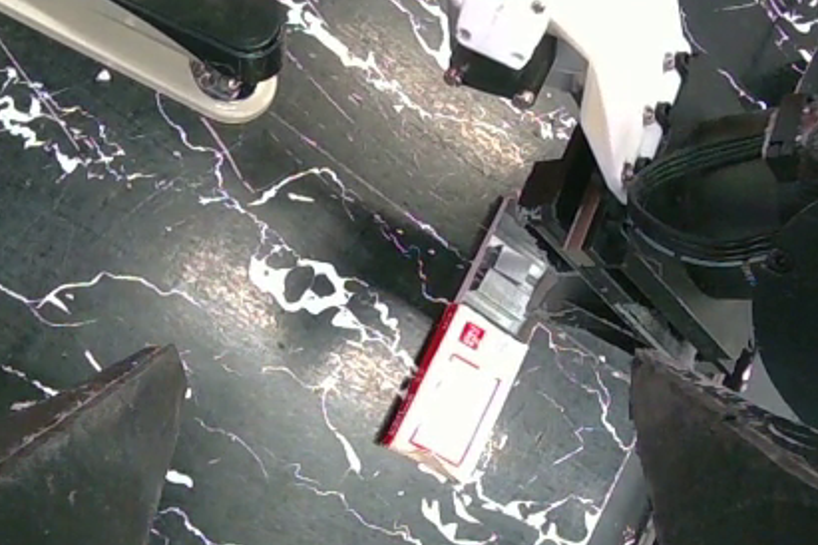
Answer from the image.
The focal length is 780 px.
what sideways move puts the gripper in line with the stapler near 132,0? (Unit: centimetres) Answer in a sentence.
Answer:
Compared with the fingertips, the stapler near 132,0 sits off to the side by 9.0 cm left.
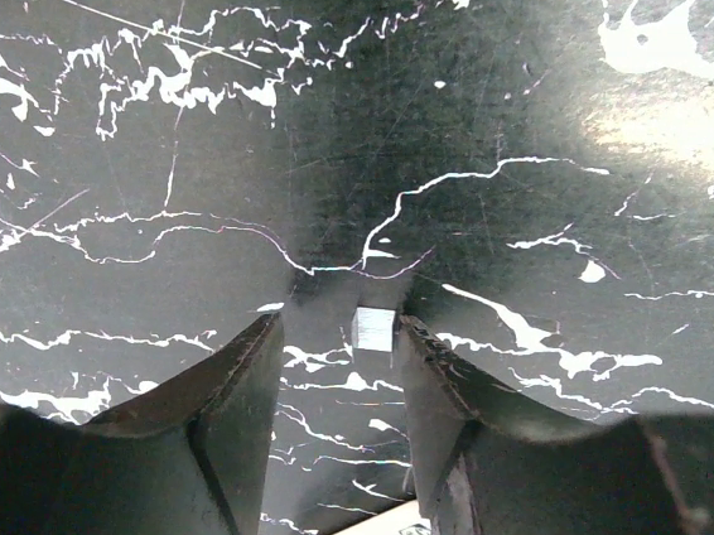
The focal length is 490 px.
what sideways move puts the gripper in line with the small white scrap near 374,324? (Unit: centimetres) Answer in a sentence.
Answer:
Compared with the fingertips, the small white scrap near 374,324 sits off to the side by 1.1 cm right.
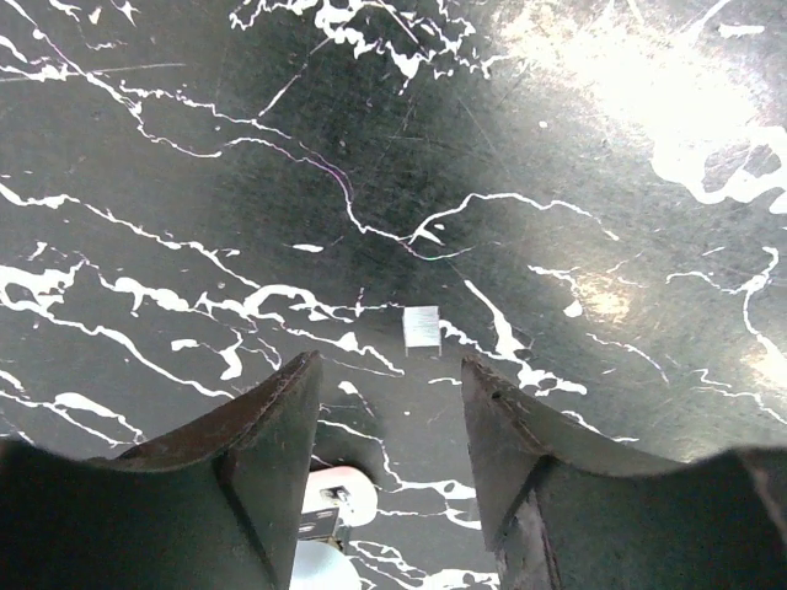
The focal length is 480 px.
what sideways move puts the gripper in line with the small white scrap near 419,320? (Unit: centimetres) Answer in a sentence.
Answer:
Compared with the fingertips, the small white scrap near 419,320 sits off to the side by 1.1 cm right.
